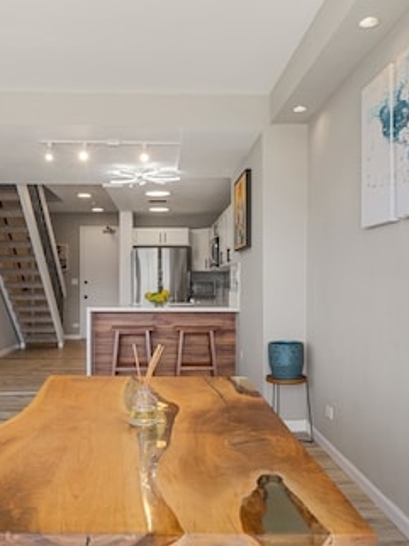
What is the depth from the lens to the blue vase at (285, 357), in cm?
356.2
